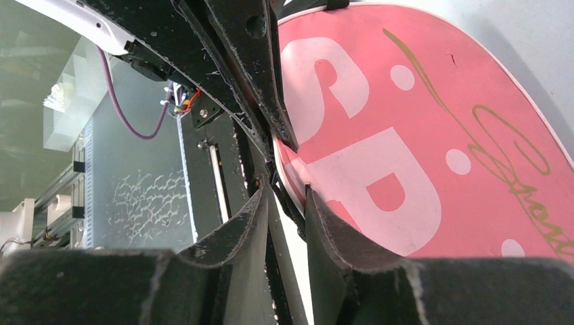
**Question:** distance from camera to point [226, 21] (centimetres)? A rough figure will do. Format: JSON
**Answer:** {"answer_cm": 10}

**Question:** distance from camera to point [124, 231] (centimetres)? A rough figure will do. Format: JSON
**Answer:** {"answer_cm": 58}

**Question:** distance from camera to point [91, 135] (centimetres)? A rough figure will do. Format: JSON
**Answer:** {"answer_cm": 76}

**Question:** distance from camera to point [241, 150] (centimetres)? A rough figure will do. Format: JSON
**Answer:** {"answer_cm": 45}

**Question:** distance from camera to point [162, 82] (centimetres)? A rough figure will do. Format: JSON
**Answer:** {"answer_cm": 61}

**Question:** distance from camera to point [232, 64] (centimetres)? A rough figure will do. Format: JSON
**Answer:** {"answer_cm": 12}

